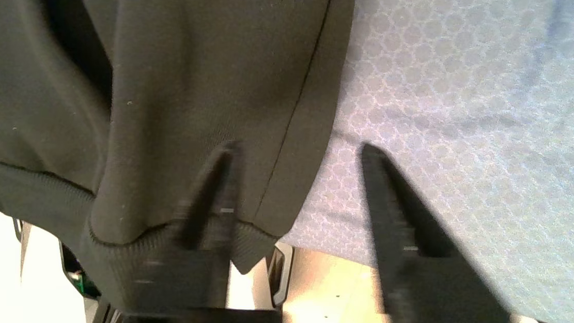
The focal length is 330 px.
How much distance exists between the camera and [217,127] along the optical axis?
0.206m

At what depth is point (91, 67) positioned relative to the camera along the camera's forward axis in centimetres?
19.5

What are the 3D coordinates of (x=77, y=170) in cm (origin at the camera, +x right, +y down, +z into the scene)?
(-14.8, 0.6, 22.7)

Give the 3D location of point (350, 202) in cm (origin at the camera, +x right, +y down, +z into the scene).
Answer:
(4.5, 3.0, 24.3)

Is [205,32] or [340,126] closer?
[205,32]

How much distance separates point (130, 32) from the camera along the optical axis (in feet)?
0.514

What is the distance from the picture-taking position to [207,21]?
0.166 metres

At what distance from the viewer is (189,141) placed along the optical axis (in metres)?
0.203

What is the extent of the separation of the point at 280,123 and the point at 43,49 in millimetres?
147

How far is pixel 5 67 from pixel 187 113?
118 millimetres

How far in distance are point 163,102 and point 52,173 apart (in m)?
0.122

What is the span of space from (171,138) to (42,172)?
114 mm

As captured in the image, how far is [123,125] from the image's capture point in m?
0.173

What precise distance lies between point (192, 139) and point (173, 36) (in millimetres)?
62

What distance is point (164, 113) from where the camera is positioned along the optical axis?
18.4 centimetres

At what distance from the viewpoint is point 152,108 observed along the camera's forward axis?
0.581ft

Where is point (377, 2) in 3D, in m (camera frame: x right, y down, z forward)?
(0.052, -0.092, 0.194)

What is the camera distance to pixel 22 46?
0.190 metres
